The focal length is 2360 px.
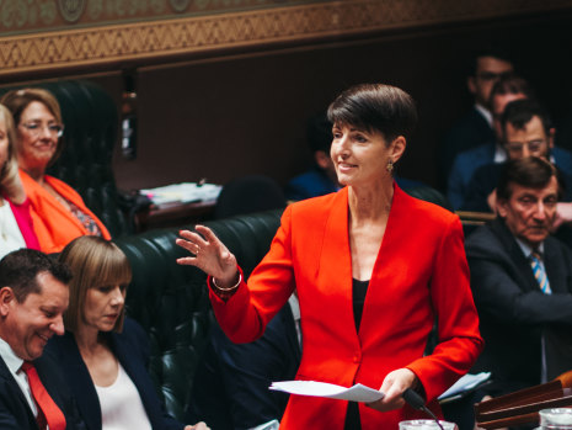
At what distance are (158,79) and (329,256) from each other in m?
6.69

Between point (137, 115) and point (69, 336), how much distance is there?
16.0ft

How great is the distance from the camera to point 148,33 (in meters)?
11.4

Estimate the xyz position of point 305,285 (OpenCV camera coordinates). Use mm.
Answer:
(42, 149, 5015)

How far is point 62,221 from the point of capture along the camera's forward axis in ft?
30.0

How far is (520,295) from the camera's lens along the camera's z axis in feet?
27.1

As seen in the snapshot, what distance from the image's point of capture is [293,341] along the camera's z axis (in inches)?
286

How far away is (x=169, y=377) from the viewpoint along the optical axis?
25.4 ft

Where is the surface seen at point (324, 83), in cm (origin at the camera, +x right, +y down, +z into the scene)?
(22, -75, 1355)

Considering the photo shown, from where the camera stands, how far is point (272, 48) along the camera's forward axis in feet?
42.1

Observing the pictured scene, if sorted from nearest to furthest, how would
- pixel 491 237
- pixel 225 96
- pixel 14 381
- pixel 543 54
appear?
pixel 14 381, pixel 491 237, pixel 225 96, pixel 543 54

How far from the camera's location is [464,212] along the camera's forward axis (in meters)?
10.2

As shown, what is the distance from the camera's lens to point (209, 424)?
23.9ft

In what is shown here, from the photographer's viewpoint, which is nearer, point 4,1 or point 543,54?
point 4,1

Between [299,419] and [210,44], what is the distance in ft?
23.8

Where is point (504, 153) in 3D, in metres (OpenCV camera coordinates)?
(1.08, -0.30, 11.61)

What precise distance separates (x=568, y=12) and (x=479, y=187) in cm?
611

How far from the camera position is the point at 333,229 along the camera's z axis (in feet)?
16.6

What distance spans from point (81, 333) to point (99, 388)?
0.63 ft

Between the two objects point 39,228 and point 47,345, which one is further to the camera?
point 39,228

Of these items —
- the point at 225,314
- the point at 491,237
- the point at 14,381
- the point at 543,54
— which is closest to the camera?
the point at 225,314

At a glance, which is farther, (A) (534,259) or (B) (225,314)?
(A) (534,259)

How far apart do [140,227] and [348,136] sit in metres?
5.85
